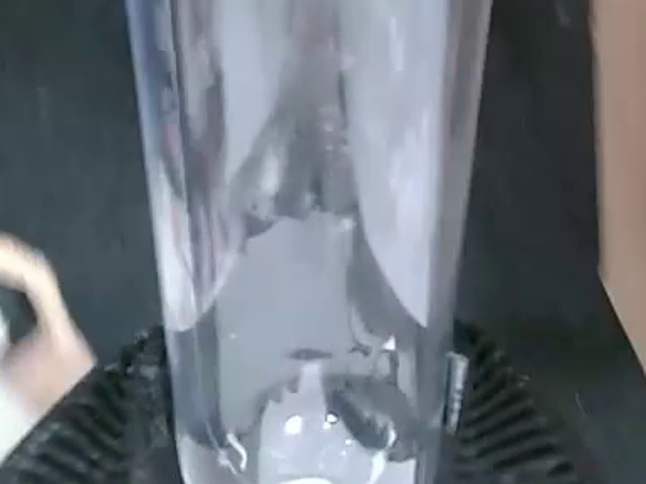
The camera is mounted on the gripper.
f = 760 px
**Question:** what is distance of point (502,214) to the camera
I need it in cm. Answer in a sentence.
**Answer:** Along the camera's viewing axis, point (502,214) is 16.2 cm out.

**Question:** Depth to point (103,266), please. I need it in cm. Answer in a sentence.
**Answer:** In camera coordinates, point (103,266) has a depth of 17.2 cm.

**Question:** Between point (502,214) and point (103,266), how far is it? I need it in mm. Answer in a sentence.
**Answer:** The 3D distance between point (103,266) and point (502,214) comes to 89 mm.

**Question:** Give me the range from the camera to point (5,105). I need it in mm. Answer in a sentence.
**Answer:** From the viewpoint of this photo, point (5,105) is 156 mm away.

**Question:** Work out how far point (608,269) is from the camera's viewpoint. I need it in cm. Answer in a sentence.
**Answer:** From the viewpoint of this photo, point (608,269) is 16.4 cm away.

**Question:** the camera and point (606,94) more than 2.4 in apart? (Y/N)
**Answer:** Y

